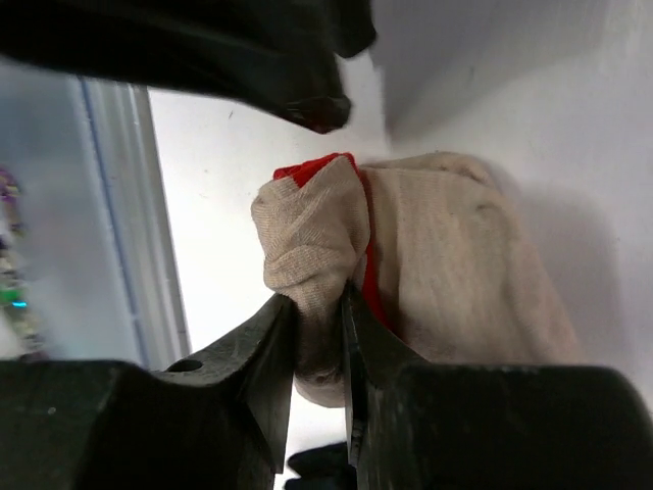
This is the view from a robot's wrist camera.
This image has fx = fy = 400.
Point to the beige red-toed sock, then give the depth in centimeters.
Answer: (429, 256), 12.3 cm
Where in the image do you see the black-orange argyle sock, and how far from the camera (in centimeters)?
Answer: No black-orange argyle sock visible.
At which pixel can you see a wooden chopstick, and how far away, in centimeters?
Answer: Can't see any wooden chopstick.
